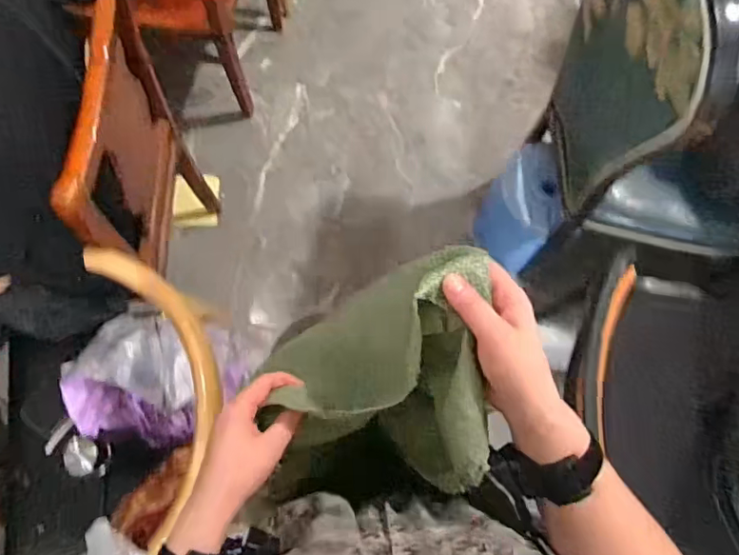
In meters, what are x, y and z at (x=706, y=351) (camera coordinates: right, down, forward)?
(0.703, 0.155, 1.178)

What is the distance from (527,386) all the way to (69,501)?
100.0cm

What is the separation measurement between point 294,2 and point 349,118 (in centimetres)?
49.8

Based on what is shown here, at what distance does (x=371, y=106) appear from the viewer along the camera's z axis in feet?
6.172

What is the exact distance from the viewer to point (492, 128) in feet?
6.420

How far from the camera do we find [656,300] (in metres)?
1.332

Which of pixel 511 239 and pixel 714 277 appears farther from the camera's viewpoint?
pixel 714 277

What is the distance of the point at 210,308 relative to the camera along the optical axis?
64.76 inches

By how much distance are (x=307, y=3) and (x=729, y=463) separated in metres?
1.852

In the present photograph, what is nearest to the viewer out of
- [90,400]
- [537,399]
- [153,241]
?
[537,399]

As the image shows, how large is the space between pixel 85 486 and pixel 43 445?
11.8 centimetres

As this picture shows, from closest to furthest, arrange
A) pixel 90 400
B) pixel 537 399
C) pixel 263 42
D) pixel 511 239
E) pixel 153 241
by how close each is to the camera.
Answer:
1. pixel 537 399
2. pixel 90 400
3. pixel 153 241
4. pixel 511 239
5. pixel 263 42

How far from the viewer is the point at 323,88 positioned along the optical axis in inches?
74.78

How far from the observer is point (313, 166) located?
5.925ft

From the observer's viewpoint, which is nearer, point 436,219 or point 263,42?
point 436,219

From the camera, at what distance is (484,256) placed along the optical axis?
0.444 m

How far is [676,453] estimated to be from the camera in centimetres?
122.4

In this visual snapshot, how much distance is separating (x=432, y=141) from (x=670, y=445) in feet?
3.955

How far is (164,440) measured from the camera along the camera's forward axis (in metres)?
1.022

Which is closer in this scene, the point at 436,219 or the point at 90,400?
the point at 90,400

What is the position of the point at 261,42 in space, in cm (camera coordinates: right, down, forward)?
(-38.2, -82.8, 194.8)

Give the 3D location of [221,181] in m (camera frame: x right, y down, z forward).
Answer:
(-0.468, -0.303, 1.744)

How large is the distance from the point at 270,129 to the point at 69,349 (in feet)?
3.277
